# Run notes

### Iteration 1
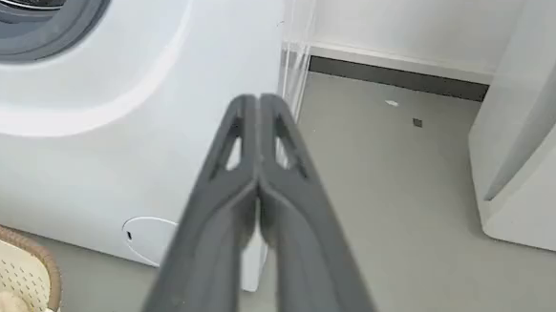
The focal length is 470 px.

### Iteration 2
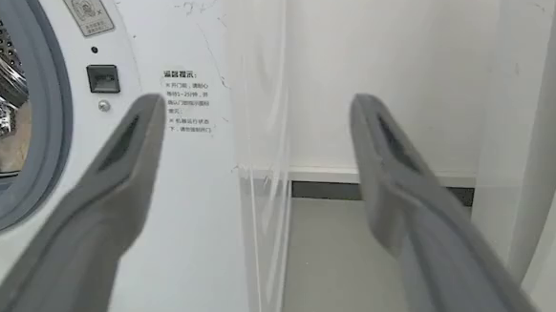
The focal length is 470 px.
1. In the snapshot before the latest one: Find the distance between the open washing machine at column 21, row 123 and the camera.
About 48.3 centimetres.
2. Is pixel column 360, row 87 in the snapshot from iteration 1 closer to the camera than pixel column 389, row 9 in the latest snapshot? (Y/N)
N.
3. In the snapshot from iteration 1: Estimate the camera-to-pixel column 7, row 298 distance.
About 53.7 centimetres.
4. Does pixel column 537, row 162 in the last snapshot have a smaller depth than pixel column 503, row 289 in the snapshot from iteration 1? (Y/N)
Y.
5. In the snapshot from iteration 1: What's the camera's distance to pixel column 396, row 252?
About 70.9 centimetres.
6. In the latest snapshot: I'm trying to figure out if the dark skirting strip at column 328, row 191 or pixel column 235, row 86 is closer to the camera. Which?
Pixel column 235, row 86.
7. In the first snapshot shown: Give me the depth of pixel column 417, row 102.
About 94.5 centimetres.
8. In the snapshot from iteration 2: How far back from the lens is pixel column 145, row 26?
About 28.8 centimetres.
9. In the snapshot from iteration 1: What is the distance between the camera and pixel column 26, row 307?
About 54.7 centimetres.
